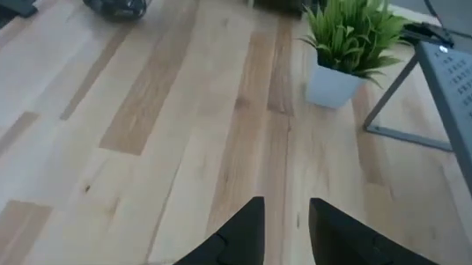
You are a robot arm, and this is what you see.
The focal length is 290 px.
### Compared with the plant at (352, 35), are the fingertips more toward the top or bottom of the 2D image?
The fingertips are nearer the bottom of the 2D image than the plant at (352, 35).

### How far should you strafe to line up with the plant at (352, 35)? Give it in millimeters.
98 mm right, approximately.

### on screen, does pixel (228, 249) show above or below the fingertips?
In the frame, pixel (228, 249) is below the fingertips.

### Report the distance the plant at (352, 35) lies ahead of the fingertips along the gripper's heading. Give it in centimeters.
26.5 cm along the approach axis.

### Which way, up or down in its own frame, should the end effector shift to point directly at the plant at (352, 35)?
Shift up.

